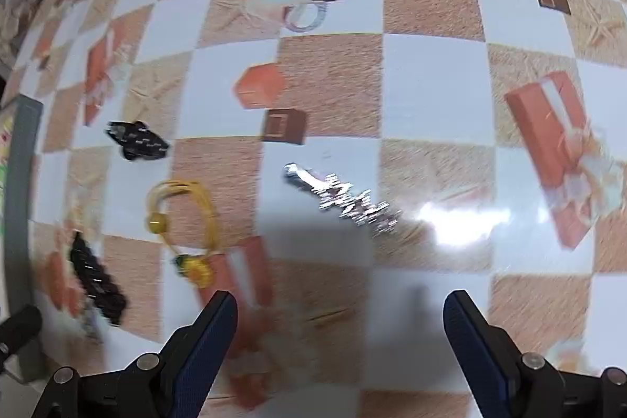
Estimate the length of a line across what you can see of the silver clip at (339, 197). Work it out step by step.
Physical size ≈ 6.6 cm
Endpoints: (283, 171), (396, 224)
Size in the image = sqrt((396 - 283)^2 + (224 - 171)^2) = 125 px
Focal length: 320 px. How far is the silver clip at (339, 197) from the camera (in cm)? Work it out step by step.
Distance = focal length * physical size / size in the image = 320 * 6.6 / 125 = 16.9 cm
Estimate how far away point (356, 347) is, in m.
0.159
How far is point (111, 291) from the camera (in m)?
0.180
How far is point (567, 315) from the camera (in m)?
0.140
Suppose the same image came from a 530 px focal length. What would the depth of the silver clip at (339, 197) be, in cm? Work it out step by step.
Distance = focal length * physical size / size in the image = 530 * 6.6 / 125 = 28.0 cm
